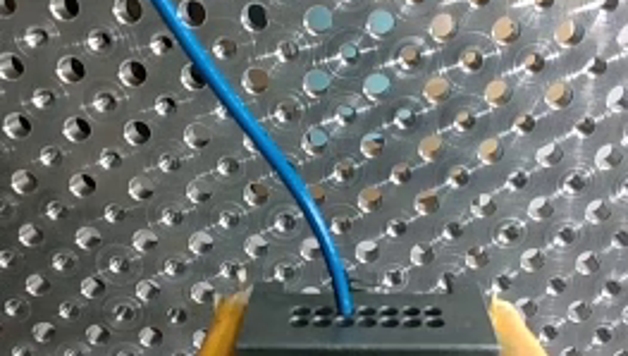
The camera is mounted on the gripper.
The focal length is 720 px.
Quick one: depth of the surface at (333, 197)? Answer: approximately 25.5 cm
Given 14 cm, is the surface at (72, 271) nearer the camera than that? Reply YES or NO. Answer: NO
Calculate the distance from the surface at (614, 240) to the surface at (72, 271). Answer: approximately 20.0 cm
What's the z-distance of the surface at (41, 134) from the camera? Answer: approximately 25.5 cm
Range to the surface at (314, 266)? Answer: approximately 26.5 cm
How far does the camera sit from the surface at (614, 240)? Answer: approximately 25.6 cm
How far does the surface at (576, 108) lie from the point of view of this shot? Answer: approximately 23.9 cm
